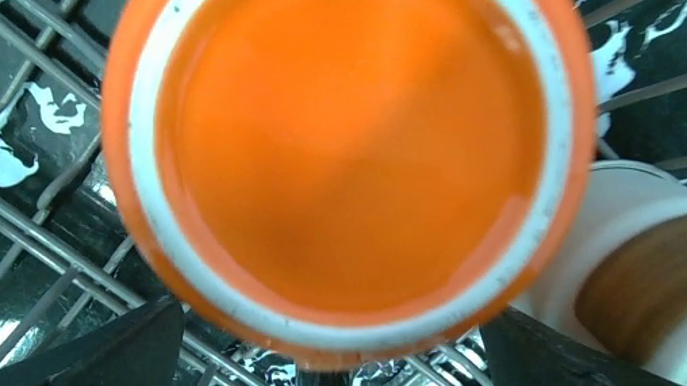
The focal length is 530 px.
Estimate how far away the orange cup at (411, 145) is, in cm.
8.7
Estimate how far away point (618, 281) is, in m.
0.122
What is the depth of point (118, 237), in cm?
19.3
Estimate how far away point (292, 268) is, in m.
0.091
